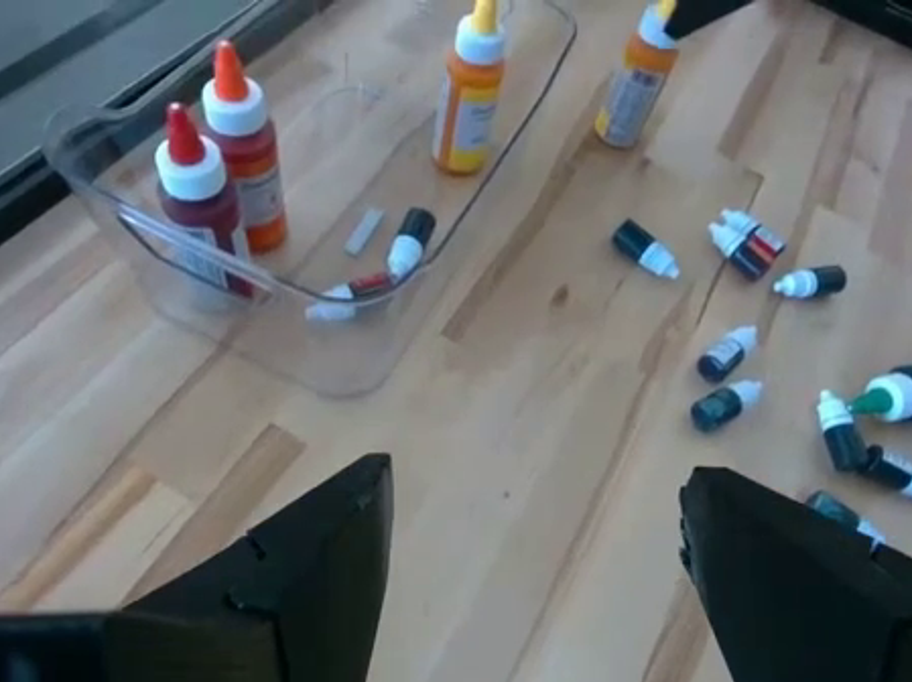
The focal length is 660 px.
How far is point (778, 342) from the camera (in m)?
0.423
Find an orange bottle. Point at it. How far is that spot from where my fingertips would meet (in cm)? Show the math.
Where the fingertips would meet: at (545, 486), depth ≈ 11.0 cm
Orange bottle: at (472, 82), depth ≈ 37.8 cm
Forward = object depth - fingertip depth = 37.8 - 11.0 = 26.8 cm
Right of the fingertips ≈ -1.7 cm
Down from the fingertips ≈ -18.6 cm
Total distance = sqrt(forward^2 + right^2 + down^2) = sqrt(26.8^2 + (-1.7)^2 + (-18.6)^2) = 32.7 cm
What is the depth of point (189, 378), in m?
0.339
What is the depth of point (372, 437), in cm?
34.2
